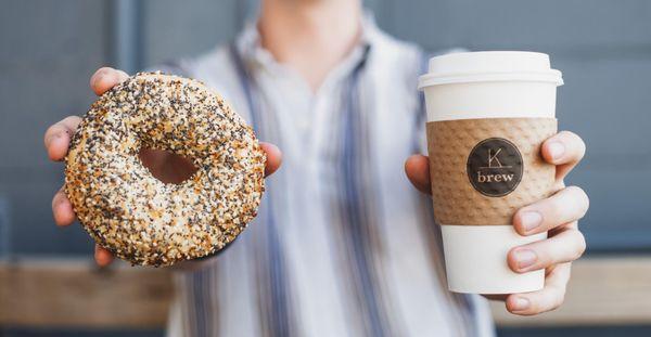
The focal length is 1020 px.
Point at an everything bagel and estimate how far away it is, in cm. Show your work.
Location: (144, 196)
Edge pixels: (68, 151), (262, 192)
Span in pixels = √((262 − 68)² + (192 − 151)²) = 198 px
True span ≈ 12.2 cm
Distance = focal length × true span / span in pixels = 1020 × 12.2 / 198 = 62.8 cm
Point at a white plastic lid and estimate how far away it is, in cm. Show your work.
Location: (489, 68)
Edge pixels: (419, 78), (560, 72)
Span in pixels = √((560 − 419)² + (78 − 72)²) = 141 px
True span ≈ 8.9 cm
Distance = focal length × true span / span in pixels = 1020 × 8.9 / 141 = 64.4 cm
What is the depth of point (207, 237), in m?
0.633
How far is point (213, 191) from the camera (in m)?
0.634
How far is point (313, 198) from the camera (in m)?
0.844
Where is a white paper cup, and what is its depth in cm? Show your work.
Location: (488, 101)
Edge pixels: (486, 292), (490, 51)
Span in pixels = √((490 − 486)² + (292 − 51)²) = 241 px
True span ≈ 15.3 cm
Distance = focal length × true span / span in pixels = 1020 × 15.3 / 241 = 64.8 cm
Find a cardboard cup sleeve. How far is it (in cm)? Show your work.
Location: (488, 168)
Edge pixels: (432, 188), (556, 132)
Span in pixels = √((556 − 432)² + (188 − 132)²) = 136 px
True span ≈ 8.5 cm
Distance = focal length × true span / span in pixels = 1020 × 8.5 / 136 = 63.8 cm
